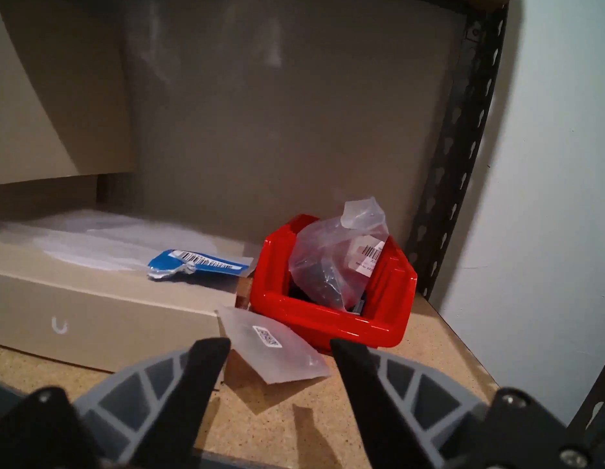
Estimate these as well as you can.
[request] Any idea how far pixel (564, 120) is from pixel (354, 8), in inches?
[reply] Roughly 12.7 inches.
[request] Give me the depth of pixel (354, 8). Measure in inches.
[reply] That's 14.6 inches.
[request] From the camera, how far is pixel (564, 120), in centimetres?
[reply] About 39.7 centimetres.
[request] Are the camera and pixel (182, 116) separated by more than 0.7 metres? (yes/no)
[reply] No.
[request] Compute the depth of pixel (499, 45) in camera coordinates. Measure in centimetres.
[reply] It's roughly 33.9 centimetres from the lens.
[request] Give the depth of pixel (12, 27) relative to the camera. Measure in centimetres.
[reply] It's about 17.5 centimetres away.
